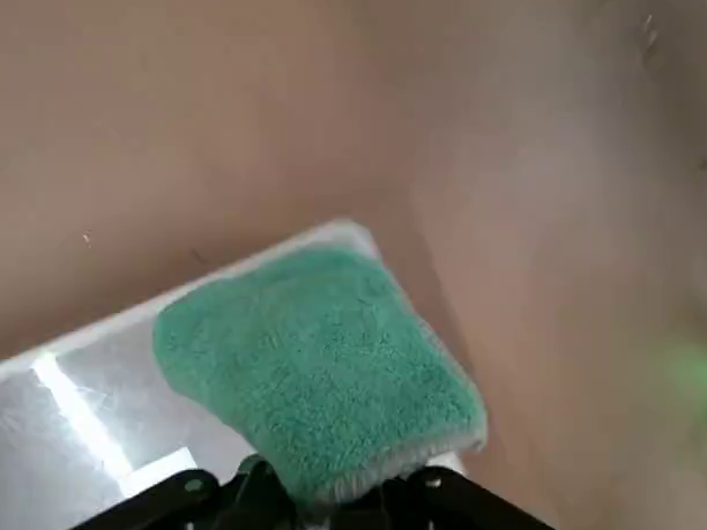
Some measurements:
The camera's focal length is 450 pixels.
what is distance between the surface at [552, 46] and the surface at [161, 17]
roughly 25.7 centimetres
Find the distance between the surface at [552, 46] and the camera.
roughly 31.5 centimetres
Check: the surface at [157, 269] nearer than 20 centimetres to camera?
no
